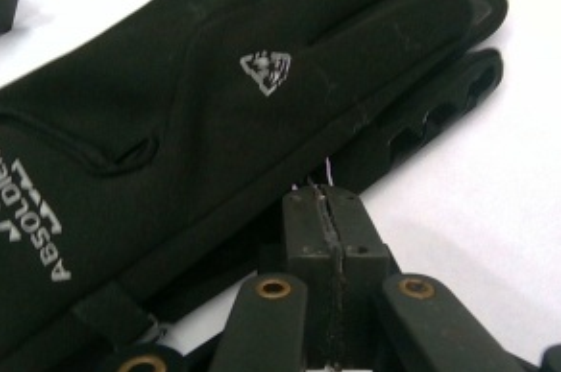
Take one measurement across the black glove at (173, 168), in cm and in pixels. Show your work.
Actual span: about 6.1 cm
Opposite edges: (93, 40), (220, 242)
Apparent span = sqrt((220 - 93)^2 + (242 - 40)^2) = 239 px
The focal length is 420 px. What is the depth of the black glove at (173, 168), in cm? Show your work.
Depth = focal length * actual span / apparent span = 420 * 6.1 / 239 = 10.7 cm
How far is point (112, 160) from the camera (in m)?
0.115
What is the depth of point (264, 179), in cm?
10.5
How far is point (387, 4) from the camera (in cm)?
13.6
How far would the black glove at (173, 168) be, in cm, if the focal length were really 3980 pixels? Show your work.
Depth = focal length * actual span / apparent span = 3980 * 6.1 / 239 = 101.6 cm
